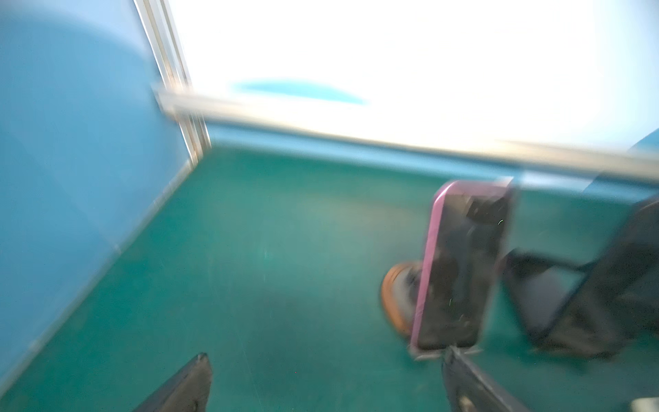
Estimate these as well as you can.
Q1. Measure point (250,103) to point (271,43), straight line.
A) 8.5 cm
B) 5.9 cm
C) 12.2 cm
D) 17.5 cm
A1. A) 8.5 cm

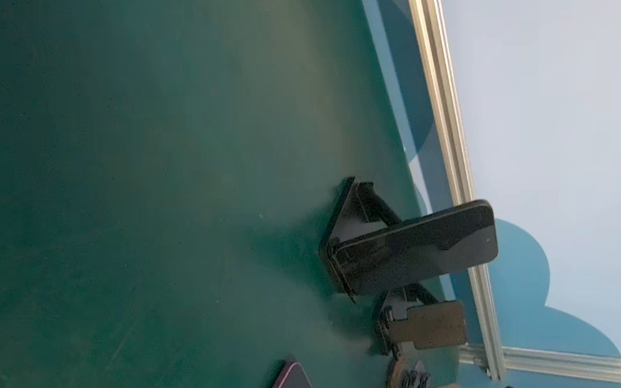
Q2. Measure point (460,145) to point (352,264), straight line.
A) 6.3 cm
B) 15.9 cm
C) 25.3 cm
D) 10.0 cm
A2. C) 25.3 cm

